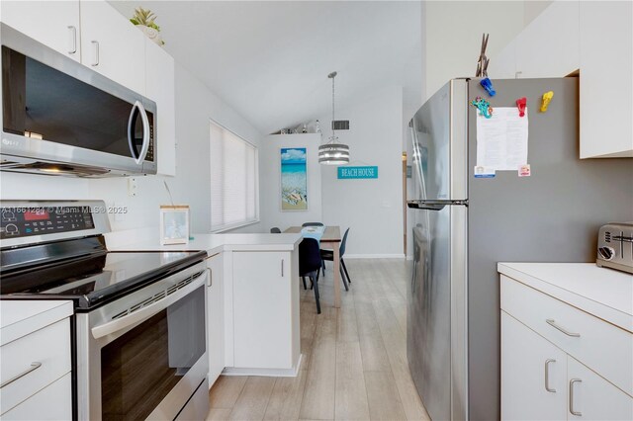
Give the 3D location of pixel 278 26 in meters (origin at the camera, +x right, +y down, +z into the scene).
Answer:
(-0.33, -1.62, 2.69)

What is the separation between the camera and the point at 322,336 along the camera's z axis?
8.79ft

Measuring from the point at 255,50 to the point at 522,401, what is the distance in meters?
3.14

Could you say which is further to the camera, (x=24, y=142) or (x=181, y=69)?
(x=181, y=69)

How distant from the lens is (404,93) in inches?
266

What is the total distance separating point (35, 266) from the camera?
1.18m

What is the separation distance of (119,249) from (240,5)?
189 cm

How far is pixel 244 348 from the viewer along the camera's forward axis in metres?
1.96

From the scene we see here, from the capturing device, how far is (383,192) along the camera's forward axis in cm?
634

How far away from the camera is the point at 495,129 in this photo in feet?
4.50

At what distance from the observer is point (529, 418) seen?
1.15m

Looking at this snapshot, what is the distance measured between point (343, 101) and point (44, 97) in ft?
17.7

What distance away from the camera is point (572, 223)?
53.6 inches

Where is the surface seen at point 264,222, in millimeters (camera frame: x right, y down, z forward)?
(-1043, 248, 6156)

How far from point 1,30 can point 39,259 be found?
0.80 m

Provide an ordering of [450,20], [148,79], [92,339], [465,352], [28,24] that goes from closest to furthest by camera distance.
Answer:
[92,339], [28,24], [465,352], [148,79], [450,20]

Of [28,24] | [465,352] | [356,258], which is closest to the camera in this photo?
[28,24]

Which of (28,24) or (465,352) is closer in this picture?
(28,24)

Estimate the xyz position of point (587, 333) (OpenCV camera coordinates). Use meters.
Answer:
(0.78, 0.35, 0.88)

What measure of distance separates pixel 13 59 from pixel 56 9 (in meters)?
0.34

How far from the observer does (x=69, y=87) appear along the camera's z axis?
112 cm

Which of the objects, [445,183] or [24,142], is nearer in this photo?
[24,142]

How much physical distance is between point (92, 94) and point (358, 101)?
5634 mm
